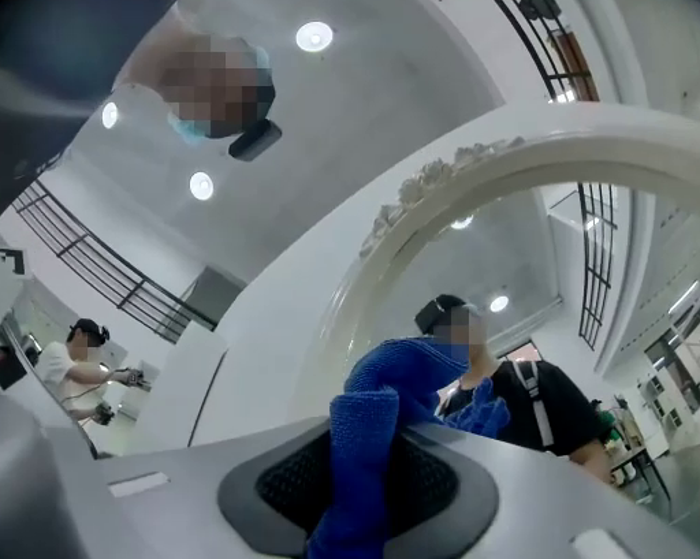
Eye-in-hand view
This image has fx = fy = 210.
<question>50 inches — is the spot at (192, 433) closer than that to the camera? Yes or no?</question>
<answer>yes</answer>
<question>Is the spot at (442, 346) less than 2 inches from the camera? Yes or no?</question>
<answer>no</answer>
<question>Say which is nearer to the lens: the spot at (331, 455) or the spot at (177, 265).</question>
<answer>the spot at (331, 455)</answer>
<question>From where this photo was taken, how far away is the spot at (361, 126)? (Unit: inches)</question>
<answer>120.9 inches</answer>
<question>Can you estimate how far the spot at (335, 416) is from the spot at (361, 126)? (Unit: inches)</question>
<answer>155.3 inches</answer>
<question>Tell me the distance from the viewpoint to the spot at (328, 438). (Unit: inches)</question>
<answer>3.0 inches</answer>
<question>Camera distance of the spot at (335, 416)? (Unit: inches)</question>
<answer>2.8 inches</answer>
